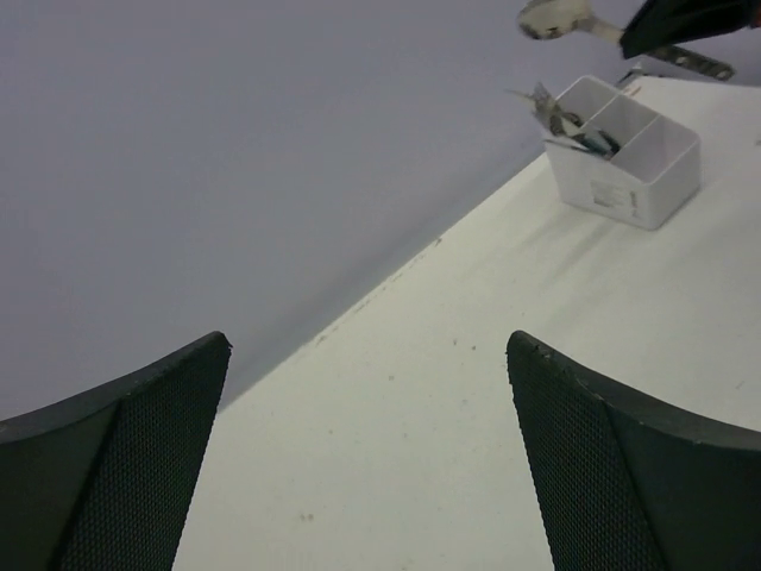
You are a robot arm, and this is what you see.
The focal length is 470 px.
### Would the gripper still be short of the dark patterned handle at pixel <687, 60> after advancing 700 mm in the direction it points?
no

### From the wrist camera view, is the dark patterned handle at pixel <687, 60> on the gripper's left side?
no

